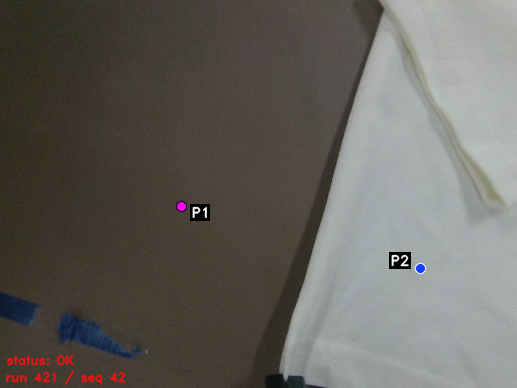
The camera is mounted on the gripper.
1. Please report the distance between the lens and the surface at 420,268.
It's about 16.7 cm away.
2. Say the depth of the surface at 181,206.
Around 16.6 cm.
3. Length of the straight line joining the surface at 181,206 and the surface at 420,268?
They're about 10.9 cm apart.
